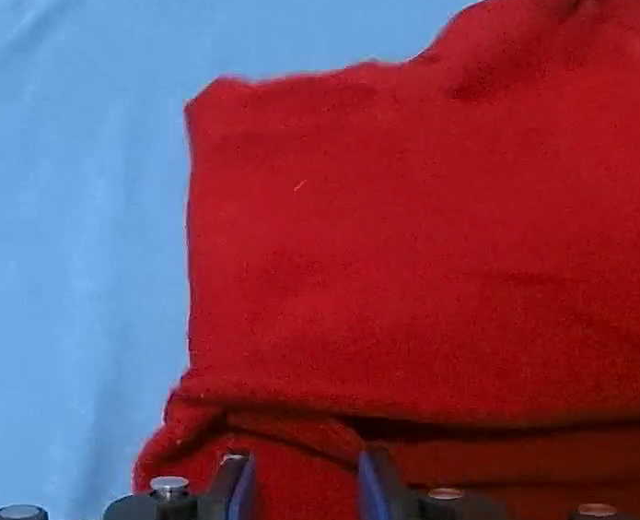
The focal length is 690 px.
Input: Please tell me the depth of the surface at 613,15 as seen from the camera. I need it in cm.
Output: That's 30.1cm.
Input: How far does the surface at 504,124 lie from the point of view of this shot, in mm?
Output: About 258mm.
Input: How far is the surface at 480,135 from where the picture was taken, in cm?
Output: Somewhere near 25.4cm.
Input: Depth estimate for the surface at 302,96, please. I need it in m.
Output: It's roughly 0.274m from the lens.
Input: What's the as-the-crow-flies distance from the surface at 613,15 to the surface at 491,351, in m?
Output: I'd say 0.207m.
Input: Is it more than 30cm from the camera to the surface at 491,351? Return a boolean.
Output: false
